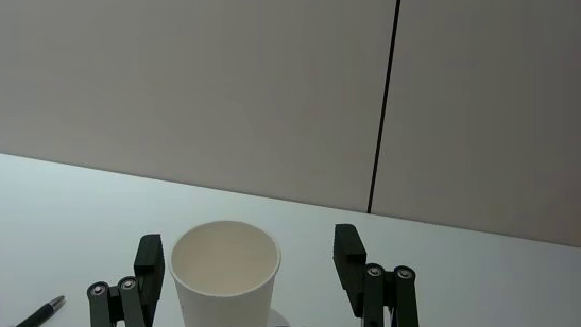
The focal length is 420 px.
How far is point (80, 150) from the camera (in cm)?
68.2
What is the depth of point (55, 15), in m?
0.593
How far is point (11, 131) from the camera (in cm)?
71.4
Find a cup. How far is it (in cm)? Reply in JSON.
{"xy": [223, 264], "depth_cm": 37.4}
